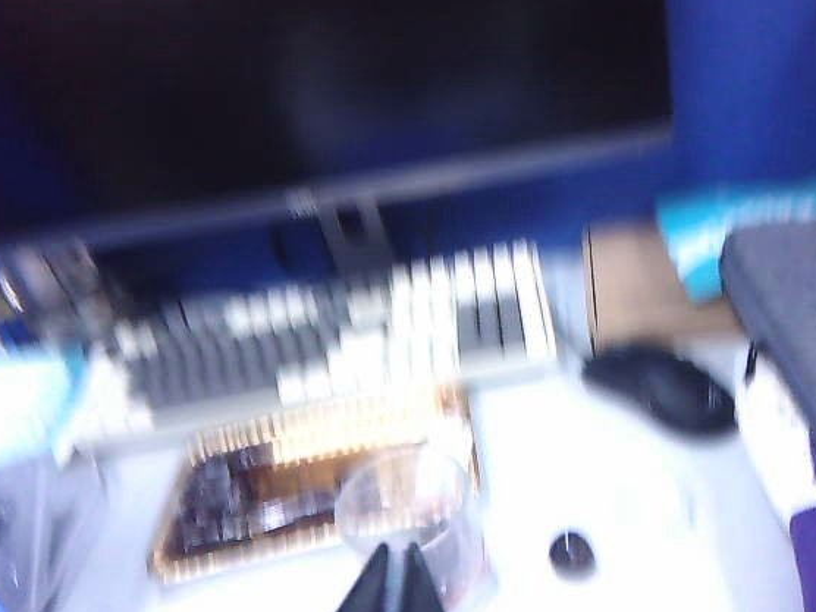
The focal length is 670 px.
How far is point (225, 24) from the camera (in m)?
0.499
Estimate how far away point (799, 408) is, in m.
0.394
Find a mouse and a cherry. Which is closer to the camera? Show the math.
Mouse: pixel (664, 386), depth: about 49.3 cm
Cherry: pixel (573, 552), depth: about 42.7 cm
Comparison: 42.7 < 49.3
Answer: cherry
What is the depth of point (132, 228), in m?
0.597
